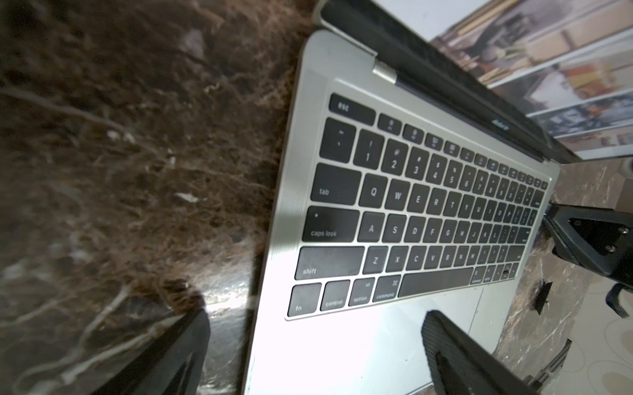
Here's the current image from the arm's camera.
**Question:** How should I move, left or right, to get my gripper in line with the laptop at (418, 171)?
**Answer:** right

**Question:** please estimate depth for the laptop at (418, 171)
Give it in millimetres. Digits only.
**Answer:** 129

**Question:** Find the gripper-frame vertical offset from the pointing axis to the laptop at (418, 171). Give it in millimetres.
**Answer:** up 42

